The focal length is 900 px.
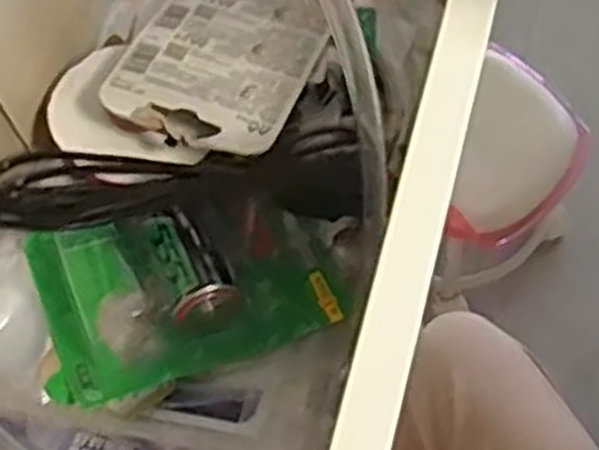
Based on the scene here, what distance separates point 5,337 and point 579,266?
3.175 ft

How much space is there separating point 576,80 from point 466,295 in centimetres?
39.3

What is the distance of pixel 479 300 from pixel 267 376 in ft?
2.69

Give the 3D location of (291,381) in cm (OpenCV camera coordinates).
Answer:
(-0.3, 6.6, 38.1)

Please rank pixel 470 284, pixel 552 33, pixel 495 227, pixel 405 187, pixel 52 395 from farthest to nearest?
pixel 552 33 > pixel 470 284 > pixel 495 227 > pixel 52 395 > pixel 405 187

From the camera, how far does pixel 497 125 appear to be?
1023 millimetres

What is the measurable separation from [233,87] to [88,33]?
10.1 centimetres

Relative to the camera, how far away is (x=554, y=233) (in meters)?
1.23

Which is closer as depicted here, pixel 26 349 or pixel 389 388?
pixel 389 388

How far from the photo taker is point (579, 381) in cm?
113.3

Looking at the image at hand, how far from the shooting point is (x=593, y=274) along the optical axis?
3.992 ft

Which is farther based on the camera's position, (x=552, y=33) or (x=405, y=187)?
(x=552, y=33)

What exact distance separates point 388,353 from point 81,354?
160 millimetres

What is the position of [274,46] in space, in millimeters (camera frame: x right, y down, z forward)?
(-11, -83, 436)

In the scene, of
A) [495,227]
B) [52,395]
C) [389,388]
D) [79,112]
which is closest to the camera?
[389,388]

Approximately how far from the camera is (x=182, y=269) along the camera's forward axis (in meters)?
0.38

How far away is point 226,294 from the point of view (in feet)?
1.26

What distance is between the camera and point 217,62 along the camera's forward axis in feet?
1.39

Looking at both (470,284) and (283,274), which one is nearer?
(283,274)

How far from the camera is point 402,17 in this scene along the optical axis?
0.48 m

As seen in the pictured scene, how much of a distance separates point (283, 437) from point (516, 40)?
1.05m

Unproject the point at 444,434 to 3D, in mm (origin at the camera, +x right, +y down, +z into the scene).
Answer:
(109, 157, 665)

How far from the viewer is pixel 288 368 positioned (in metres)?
0.39
